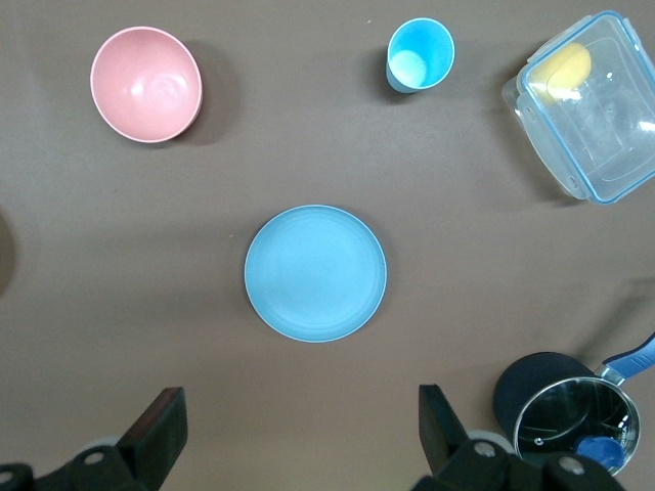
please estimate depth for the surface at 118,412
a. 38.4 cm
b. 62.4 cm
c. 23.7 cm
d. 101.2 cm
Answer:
b.
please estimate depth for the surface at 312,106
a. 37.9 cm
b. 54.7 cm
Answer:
b.
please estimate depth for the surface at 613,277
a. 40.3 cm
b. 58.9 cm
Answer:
b.
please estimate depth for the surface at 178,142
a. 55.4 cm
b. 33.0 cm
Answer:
a.
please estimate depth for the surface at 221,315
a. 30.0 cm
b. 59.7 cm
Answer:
b.
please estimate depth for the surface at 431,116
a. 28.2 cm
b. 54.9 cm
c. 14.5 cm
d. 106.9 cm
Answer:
b.
